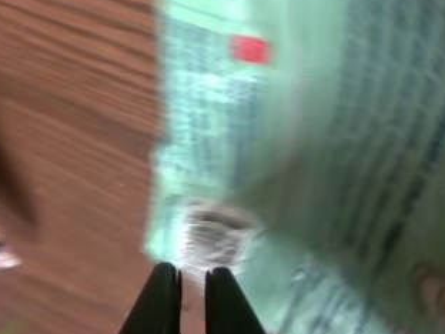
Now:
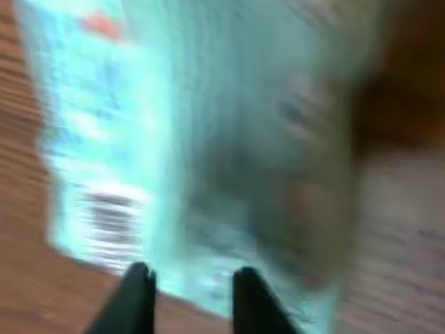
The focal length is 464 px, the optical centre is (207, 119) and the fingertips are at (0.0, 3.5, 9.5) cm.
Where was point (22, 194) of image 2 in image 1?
[117, 198]
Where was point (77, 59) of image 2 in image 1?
[207, 78]
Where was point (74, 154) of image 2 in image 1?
[182, 169]
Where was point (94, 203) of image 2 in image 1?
[207, 223]
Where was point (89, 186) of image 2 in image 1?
[200, 204]
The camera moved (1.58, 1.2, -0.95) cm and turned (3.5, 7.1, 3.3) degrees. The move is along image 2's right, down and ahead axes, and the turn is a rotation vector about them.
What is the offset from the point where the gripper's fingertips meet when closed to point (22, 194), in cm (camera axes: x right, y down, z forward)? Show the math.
In image 1: (117, 198)
Lens distortion: small
Without the rotation = (117, 198) rotated by (-3.5, -7.1, -3.3) degrees = (60, 238)
Shift in y = 238 - 194 = 44 px
Pixels from centre = 238 - 119 = 119 px
Depth = (focal length * move down - pixels from centre * move ahead) / shift = (464 * 1.2 - 119 * (-0.95)) / 44 = (556.8 - (-113.05)) / 44 = 669.85 / 44 = 15.2 cm
Right of the camera = (x - centre x) * depth / focal length = (22 - 207) * 15.2 / 464 = -6.1 cm
Down from the camera = (y - centre y) * depth / focal length = (194 - 119) * 15.2 / 464 = 2.5 cm
From the fingertips = (right, down, depth) - fingertips = (-6.1, 2.5, 15.2) - (0.0, 3.5, 9.5) = (-6.1, -1.0, 5.7) cm
Between the fingers? no
